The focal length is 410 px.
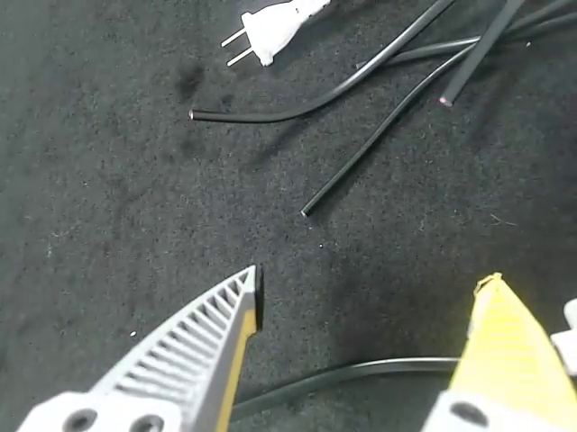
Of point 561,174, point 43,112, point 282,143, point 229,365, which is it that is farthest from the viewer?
point 43,112

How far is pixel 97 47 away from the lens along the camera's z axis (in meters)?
0.308

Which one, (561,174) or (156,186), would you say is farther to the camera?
(156,186)

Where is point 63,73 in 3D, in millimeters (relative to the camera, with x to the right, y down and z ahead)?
(-174, -112, 316)

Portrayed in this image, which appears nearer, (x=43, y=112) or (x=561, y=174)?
(x=561, y=174)

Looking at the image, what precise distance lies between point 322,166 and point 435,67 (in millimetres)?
73

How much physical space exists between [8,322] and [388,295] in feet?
0.788

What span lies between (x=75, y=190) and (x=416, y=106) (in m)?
0.220

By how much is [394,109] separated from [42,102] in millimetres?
270

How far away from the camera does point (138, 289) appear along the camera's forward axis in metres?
0.231

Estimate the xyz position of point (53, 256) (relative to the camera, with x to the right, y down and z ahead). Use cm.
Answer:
(-15.1, 2.5, 26.3)

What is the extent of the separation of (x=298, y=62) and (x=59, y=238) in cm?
18.9

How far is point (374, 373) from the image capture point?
0.173 m

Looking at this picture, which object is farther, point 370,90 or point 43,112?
point 43,112

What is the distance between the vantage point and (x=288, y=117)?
8.81 inches

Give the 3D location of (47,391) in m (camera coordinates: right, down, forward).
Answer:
(-0.138, 0.099, 0.233)

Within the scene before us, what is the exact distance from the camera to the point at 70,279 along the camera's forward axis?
252 mm

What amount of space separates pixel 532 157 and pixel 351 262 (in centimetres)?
8.9

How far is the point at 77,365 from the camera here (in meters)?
0.231

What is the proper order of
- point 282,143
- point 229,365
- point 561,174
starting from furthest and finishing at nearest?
point 282,143, point 561,174, point 229,365

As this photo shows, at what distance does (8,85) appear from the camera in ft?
1.127

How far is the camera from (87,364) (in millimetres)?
229

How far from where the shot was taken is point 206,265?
21.9 centimetres
